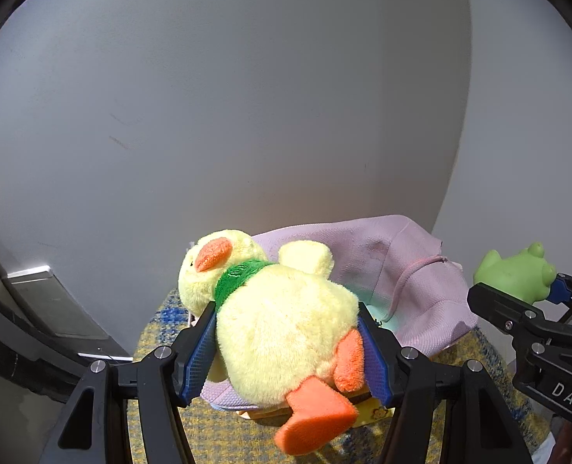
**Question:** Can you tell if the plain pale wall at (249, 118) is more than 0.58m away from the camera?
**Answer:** No

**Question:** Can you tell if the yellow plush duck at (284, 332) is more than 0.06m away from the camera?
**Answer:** Yes

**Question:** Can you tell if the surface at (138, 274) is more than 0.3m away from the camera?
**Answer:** Yes

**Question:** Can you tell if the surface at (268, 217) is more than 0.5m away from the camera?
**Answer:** No

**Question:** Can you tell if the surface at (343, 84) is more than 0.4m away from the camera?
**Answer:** No

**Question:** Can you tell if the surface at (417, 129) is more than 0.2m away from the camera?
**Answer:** Yes

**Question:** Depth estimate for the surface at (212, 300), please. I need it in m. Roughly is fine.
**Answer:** Around 0.11m

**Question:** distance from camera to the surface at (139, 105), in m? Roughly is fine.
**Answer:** Around 0.24m

